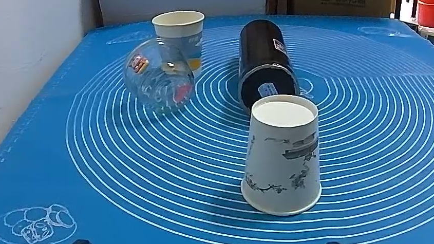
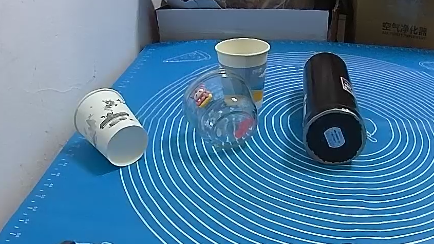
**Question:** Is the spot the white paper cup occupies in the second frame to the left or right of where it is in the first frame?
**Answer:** left

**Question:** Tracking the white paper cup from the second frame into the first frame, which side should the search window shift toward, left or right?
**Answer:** right

